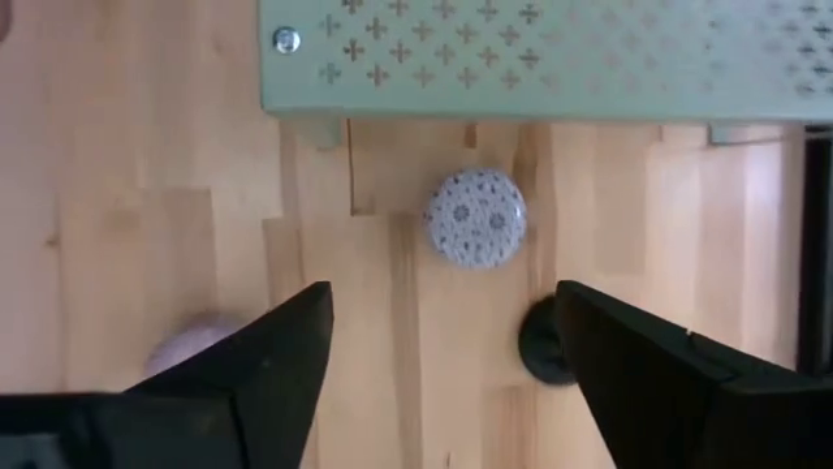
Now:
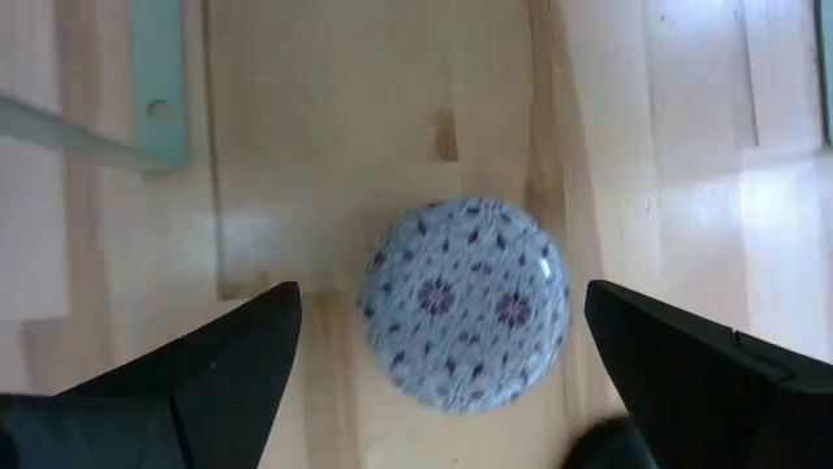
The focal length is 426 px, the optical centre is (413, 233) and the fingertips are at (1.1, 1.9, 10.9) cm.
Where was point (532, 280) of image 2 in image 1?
[507, 209]
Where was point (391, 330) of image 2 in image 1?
[440, 226]
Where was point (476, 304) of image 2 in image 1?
[479, 217]
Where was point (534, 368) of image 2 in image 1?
[506, 249]
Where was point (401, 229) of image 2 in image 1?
[446, 181]
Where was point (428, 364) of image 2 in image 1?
[456, 243]
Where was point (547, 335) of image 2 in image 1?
[512, 235]
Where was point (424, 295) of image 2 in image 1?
[456, 212]
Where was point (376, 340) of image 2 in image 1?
[433, 231]
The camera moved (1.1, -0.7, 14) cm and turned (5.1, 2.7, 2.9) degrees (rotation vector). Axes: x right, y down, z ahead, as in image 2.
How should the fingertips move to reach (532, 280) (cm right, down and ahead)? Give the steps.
In image 1: (507, 209)
Lens distortion: small
Without the rotation = (507, 209) rotated by (-5.1, -2.7, -2.9) degrees = (486, 243)
Shift in x = 486 - 532 = -46 px
Pixels from centre = 486 - 413 = 73 px
Depth = (focal length * move right - pixels from centre * move ahead) / shift = (426 * 1.1 - 73 * 14) / (-46) = (468.6 - 1022) / (-46) = -553.4 / (-46) = 12.0 cm
Right of the camera = (x - centre x) * depth / focal length = (532 - 413) * 12.0 / 426 = 3.4 cm
Down from the camera = (y - centre y) * depth / focal length = (280 - 233) * 12.0 / 426 = 1.3 cm
From the fingertips = (right, down, depth) - fingertips = (3.4, 1.3, 12.0) - (1.1, 1.9, 10.9) = (2.3, -0.6, 1.1) cm
Between the fingers? maybe
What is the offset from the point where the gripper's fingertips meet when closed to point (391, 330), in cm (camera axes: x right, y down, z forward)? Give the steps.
In image 1: (440, 226)
Lens distortion: small
Without the rotation = (440, 226) rotated by (-5.1, -2.7, -2.9) degrees = (420, 263)
Shift in y = 263 - 330 = -67 px
Pixels from centre = 263 - 233 = 30 px
Depth = (focal length * move down - pixels from centre * move ahead) / shift = (426 * (-0.7) - 30 * 14) / (-67) = (-298.2 - 420) / (-67) = -718.2 / (-67) = 10.7 cm
Right of the camera = (x - centre x) * depth / focal length = (391 - 413) * 10.7 / 426 = -0.6 cm
Down from the camera = (y - centre y) * depth / focal length = (330 - 233) * 10.7 / 426 = 2.4 cm
From the fingertips = (right, down, depth) - fingertips = (-0.6, 2.4, 10.7) - (1.1, 1.9, 10.9) = (-1.7, 0.5, -0.2) cm
Between the fingers? yes
